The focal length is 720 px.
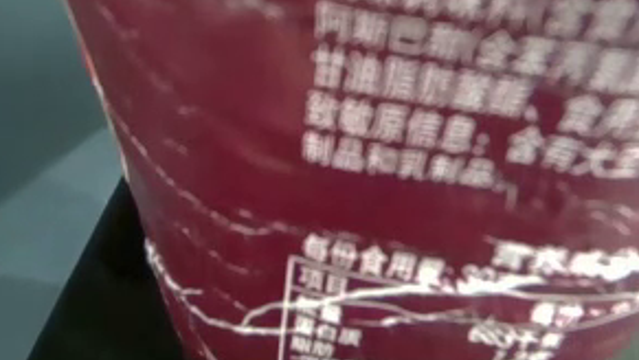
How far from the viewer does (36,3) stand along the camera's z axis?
1.128 feet

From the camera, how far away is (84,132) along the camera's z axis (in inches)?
11.90

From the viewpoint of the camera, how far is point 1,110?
0.982ft

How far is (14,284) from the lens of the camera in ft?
0.819

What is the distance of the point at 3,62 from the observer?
31.6cm

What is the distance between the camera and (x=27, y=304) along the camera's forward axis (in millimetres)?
245

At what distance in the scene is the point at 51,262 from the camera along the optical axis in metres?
0.259
